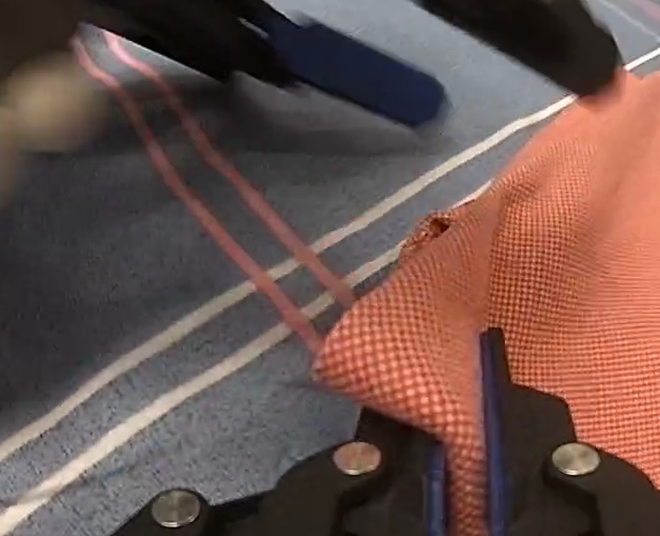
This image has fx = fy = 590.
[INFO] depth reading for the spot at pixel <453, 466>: 90 millimeters
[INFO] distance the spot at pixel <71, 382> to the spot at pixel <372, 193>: 100 millimeters
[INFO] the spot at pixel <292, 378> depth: 133 millimeters
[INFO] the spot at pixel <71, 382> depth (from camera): 122 millimeters
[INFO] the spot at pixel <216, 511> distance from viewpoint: 79 millimeters
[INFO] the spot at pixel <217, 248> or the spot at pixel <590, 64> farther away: the spot at pixel <217, 248>
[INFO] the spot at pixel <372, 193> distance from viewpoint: 171 millimeters
